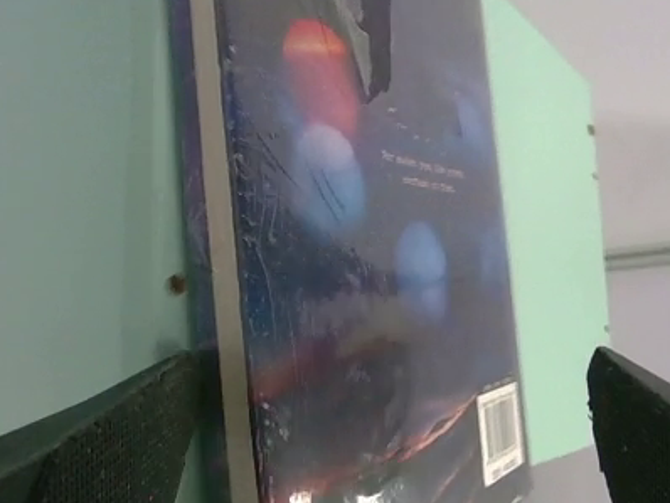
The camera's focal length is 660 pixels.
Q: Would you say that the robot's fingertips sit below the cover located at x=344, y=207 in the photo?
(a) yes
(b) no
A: (a) yes
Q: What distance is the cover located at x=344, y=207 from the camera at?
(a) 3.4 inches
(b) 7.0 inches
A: (b) 7.0 inches
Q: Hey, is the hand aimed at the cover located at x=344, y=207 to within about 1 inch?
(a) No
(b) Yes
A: (b) Yes
